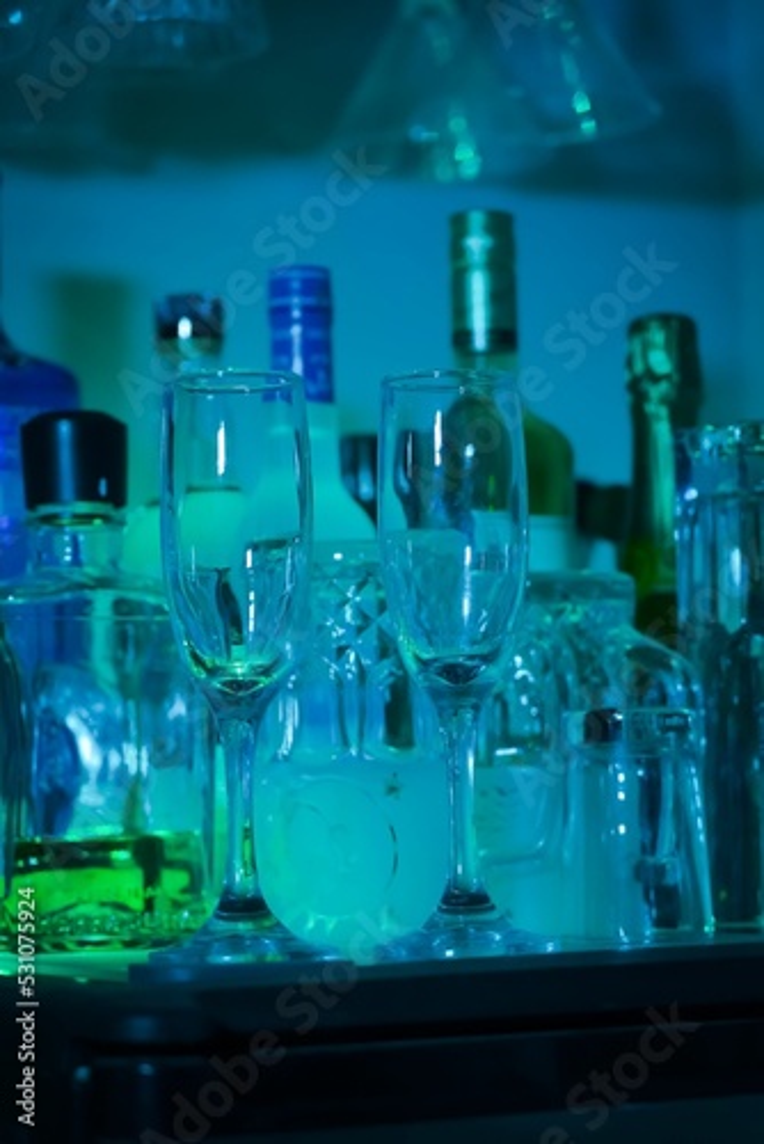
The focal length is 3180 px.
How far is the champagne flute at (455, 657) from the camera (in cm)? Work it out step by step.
Opposite edges: (448, 371), (470, 957)
Real size: about 22.6 cm
Apparent size = sqrt((470 - 448)^2 + (957 - 371)^2) = 586 px
Distance from the camera = focal length * real size / apparent size = 3180 * 22.6 / 586 = 122.6 cm
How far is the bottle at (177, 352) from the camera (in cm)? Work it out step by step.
Opposite edges: (199, 292), (123, 567)
Real size: about 13.0 cm
Apparent size = sqrt((199 - 123)^2 + (567 - 292)^2) = 285 px
Distance from the camera = focal length * real size / apparent size = 3180 * 13.0 / 285 = 145.1 cm
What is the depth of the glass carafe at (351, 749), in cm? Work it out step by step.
Opposite edges: (353, 541), (351, 955)
Real size: about 17.1 cm
Apparent size = sqrt((353 - 351)^2 + (955 - 541)^2) = 414 px
Distance from the camera = focal length * real size / apparent size = 3180 * 17.1 / 414 = 131.3 cm
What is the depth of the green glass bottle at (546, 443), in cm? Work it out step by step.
Opposite edges: (464, 212), (555, 571)
Real size: about 17.1 cm
Apparent size = sqrt((555 - 464)^2 + (571 - 212)^2) = 370 px
Distance from the camera = focal length * real size / apparent size = 3180 * 17.1 / 370 = 147.0 cm
